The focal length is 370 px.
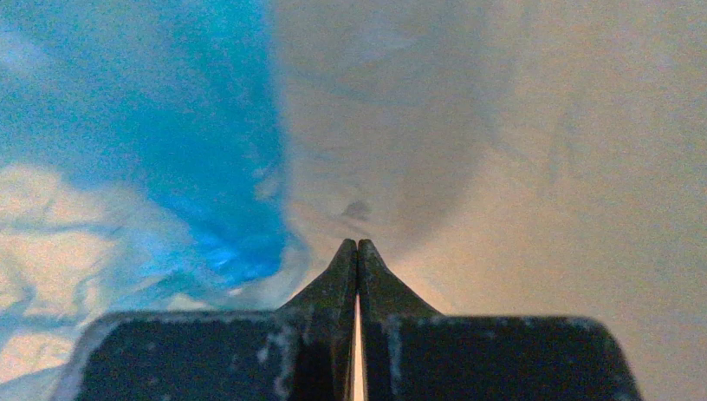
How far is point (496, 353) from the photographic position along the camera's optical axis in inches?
1.24

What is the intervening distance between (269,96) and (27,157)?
10.4 centimetres

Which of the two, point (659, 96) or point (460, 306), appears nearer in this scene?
point (659, 96)

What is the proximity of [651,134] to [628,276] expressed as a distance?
8.8 cm

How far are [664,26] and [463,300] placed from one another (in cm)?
15.3

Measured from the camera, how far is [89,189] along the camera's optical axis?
0.532ft

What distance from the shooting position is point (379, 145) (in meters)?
0.16

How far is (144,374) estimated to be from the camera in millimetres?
31

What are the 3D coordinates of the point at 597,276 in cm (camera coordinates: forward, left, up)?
(20.6, -13.7, -4.3)

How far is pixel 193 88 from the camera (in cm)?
14.3

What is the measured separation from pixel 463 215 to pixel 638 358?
0.18m

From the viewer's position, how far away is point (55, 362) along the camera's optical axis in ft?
0.68

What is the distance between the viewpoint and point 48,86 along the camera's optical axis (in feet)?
0.46

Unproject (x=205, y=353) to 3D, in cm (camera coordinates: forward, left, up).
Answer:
(3.2, 1.3, -1.3)

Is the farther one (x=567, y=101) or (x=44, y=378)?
(x=44, y=378)

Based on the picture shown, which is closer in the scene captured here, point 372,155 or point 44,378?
point 372,155

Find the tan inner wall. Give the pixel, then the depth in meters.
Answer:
[552,167], 0.170 meters

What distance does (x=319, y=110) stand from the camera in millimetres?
152
